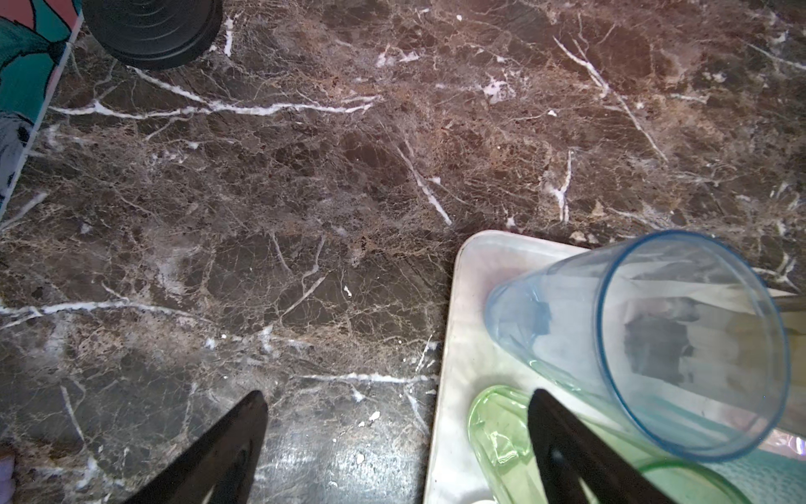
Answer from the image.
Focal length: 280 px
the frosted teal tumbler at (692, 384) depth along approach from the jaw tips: 30 mm
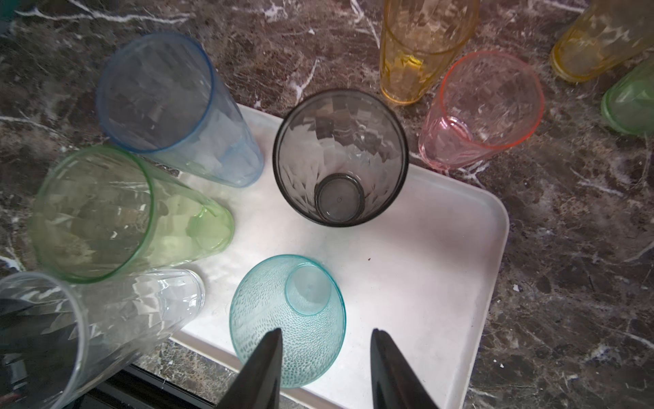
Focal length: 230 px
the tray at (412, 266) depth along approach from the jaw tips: 147 mm
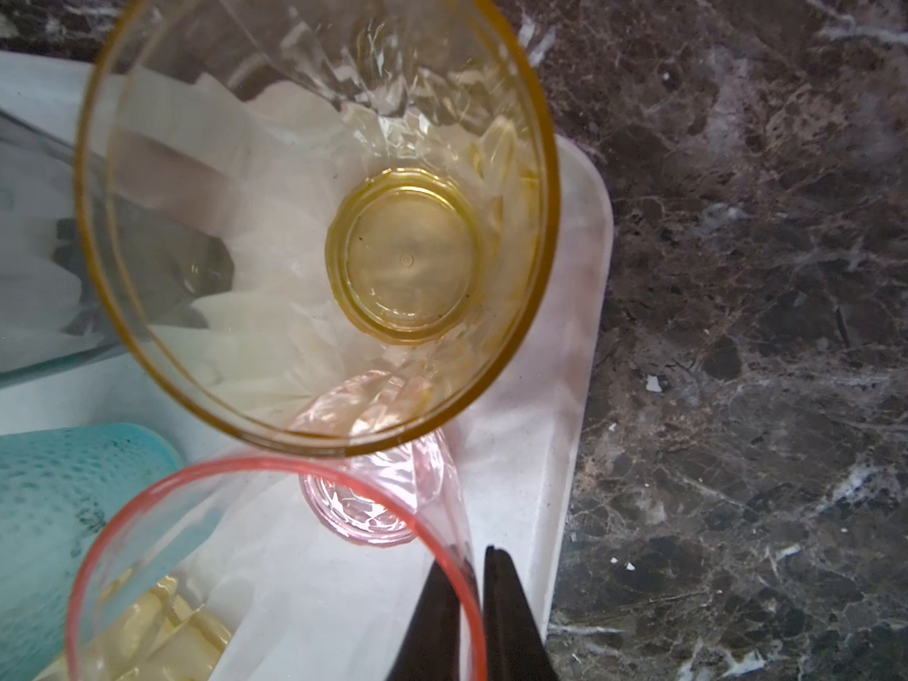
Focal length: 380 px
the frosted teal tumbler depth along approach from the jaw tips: 16 mm
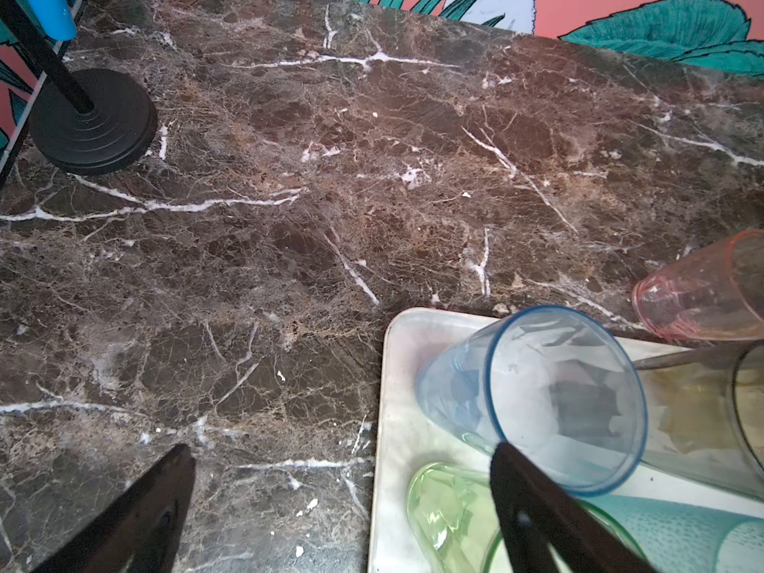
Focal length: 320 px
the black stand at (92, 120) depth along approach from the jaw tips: 279 mm
